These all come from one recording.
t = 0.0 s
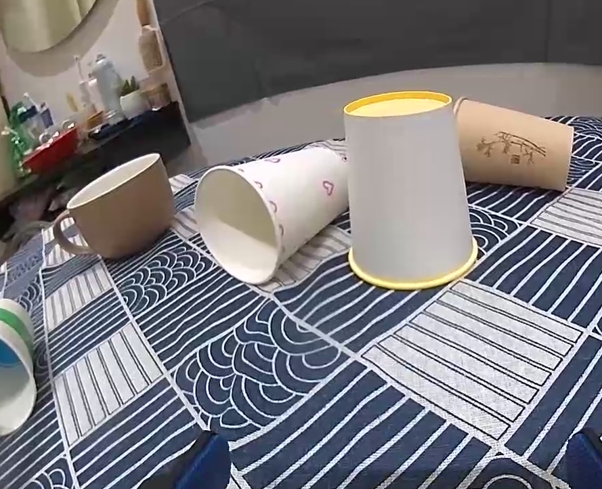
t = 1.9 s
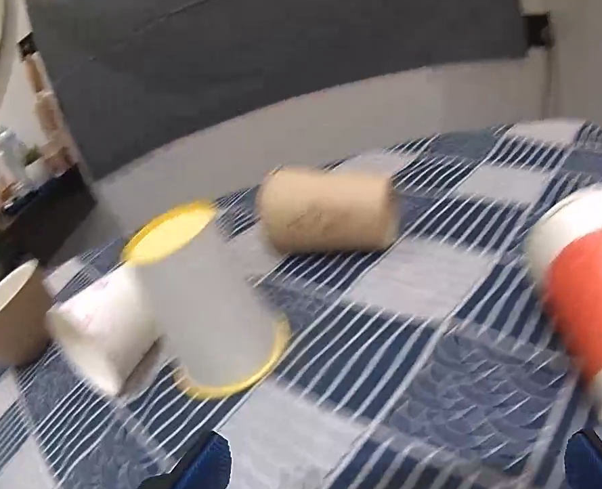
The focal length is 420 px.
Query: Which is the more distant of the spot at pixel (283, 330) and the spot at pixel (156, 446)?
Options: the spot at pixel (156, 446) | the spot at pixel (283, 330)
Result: the spot at pixel (283, 330)
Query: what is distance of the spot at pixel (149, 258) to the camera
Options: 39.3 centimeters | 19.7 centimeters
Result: 19.7 centimeters
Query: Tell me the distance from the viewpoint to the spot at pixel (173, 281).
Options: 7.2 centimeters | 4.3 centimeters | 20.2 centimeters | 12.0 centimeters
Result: 20.2 centimeters
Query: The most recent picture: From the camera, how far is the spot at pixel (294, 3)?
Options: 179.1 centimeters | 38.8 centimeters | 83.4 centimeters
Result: 83.4 centimeters
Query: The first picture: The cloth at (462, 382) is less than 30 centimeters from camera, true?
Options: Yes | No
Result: Yes
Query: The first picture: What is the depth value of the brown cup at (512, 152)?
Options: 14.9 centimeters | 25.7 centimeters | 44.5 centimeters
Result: 25.7 centimeters
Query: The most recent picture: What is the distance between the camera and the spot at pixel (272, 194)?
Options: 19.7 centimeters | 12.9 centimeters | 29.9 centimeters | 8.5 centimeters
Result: 29.9 centimeters
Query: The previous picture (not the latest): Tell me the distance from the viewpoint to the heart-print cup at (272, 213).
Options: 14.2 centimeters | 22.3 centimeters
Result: 22.3 centimeters
